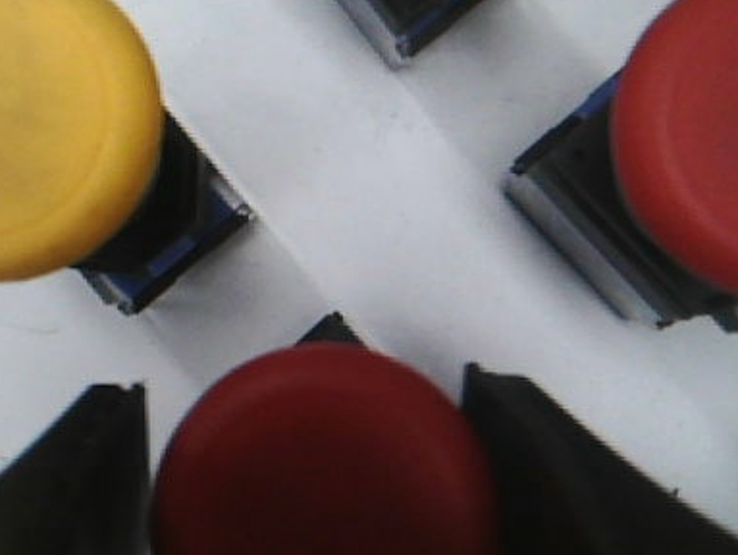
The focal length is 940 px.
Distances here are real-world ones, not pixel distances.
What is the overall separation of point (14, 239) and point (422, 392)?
4.9cm

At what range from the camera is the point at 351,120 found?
180 mm

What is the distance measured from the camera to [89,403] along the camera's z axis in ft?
0.352

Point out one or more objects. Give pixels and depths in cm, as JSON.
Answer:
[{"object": "red button", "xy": [322, 515], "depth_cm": 10.1}]

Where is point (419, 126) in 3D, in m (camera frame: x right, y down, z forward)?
(0.010, -0.029, 0.180)

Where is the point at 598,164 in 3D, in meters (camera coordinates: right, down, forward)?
(0.033, -0.016, 0.140)

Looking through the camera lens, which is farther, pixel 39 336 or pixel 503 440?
pixel 39 336

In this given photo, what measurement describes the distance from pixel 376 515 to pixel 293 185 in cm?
9.1

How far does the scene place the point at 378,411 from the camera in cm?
10.3

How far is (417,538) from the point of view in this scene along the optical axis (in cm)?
10.1

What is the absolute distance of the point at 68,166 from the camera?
10.5 cm

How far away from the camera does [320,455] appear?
10.2 centimetres

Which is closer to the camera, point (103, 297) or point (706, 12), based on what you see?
point (706, 12)

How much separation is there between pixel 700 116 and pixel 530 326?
0.260 feet

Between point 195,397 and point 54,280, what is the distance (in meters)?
0.036

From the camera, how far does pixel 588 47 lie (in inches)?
7.11

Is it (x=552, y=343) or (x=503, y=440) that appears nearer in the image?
(x=503, y=440)

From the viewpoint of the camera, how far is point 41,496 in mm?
86
